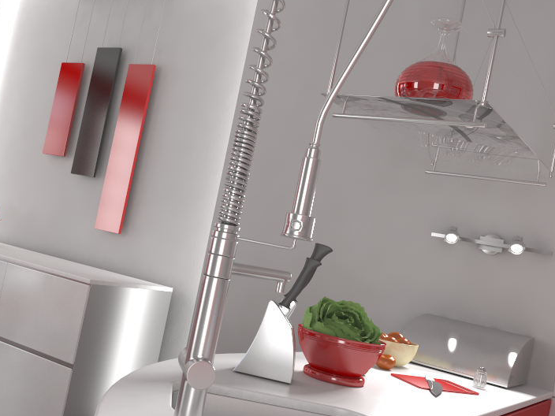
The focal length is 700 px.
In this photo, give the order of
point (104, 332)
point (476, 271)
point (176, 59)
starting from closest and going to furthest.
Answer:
point (476, 271)
point (104, 332)
point (176, 59)

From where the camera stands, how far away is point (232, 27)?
385cm

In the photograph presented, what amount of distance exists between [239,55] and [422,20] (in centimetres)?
111

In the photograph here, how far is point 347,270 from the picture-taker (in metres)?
3.04

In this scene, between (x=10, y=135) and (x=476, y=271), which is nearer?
(x=476, y=271)

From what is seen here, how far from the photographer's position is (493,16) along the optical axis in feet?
9.52

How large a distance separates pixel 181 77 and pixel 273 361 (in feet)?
8.83

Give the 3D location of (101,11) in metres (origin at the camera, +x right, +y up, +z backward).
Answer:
(-1.12, 1.25, -4.42)

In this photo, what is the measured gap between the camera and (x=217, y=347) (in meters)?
3.32

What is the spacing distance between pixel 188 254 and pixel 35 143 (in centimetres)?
153

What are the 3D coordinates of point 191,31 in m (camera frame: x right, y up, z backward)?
(-0.49, 1.01, -4.00)

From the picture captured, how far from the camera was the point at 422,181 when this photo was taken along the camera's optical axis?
2.94m

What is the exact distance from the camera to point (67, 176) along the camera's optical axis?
434 cm

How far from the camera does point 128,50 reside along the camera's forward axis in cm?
424

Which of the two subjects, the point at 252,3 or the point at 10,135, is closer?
the point at 252,3

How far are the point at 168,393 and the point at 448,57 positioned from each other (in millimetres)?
1229

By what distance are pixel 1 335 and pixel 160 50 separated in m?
1.84

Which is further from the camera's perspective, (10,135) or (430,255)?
(10,135)

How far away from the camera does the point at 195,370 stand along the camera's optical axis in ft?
3.17

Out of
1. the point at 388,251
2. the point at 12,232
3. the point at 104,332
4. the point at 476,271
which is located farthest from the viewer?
the point at 12,232

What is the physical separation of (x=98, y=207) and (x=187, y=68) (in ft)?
3.25

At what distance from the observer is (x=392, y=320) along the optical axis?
2908mm

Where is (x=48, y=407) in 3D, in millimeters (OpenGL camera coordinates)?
(-1063, -928, -3171)
